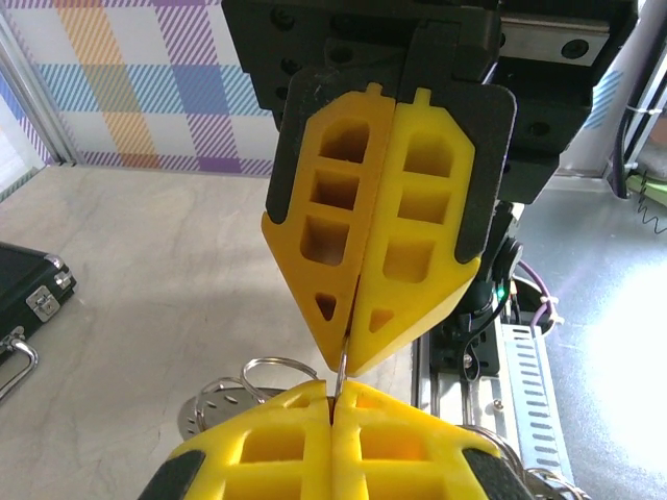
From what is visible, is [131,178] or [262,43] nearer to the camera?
[262,43]

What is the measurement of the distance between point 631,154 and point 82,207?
87.6 centimetres

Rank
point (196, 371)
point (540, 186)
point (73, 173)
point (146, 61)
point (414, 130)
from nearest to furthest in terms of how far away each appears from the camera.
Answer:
point (414, 130) → point (540, 186) → point (196, 371) → point (146, 61) → point (73, 173)

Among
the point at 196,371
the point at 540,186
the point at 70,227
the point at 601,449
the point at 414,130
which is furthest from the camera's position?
the point at 70,227

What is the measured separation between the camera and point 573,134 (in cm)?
12.0

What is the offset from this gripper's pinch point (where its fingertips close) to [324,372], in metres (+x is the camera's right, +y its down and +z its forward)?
(-0.004, 0.093, 0.340)

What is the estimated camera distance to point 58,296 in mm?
499

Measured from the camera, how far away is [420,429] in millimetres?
70

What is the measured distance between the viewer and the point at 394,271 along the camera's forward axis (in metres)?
0.094

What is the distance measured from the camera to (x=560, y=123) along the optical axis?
0.387ft

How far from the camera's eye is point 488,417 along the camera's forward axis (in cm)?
38.9

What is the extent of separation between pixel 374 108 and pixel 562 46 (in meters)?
0.053

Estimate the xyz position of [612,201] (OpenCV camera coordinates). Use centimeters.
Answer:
(43.5, -7.6, 61.9)

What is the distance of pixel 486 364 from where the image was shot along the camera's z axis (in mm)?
426

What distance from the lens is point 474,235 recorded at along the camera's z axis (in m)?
0.088

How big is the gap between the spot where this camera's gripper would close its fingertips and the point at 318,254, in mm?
35

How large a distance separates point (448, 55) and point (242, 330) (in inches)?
16.89

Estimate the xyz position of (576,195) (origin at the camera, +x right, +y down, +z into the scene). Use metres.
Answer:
(0.391, -0.088, 0.636)

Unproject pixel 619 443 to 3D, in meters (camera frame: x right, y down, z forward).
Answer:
(0.263, 0.173, 0.365)

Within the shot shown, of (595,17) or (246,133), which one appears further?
(246,133)

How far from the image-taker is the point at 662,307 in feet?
1.543

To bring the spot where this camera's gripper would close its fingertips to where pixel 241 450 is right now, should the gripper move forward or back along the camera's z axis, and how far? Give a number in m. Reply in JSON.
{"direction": "back", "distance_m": 0.027}

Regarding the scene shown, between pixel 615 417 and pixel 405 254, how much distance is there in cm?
41.5

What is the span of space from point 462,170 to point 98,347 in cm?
49.6

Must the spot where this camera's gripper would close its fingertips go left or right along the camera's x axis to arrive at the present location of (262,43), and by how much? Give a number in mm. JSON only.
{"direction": "left", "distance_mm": 19}

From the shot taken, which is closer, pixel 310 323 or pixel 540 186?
pixel 310 323

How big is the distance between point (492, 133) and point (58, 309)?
22.60 inches
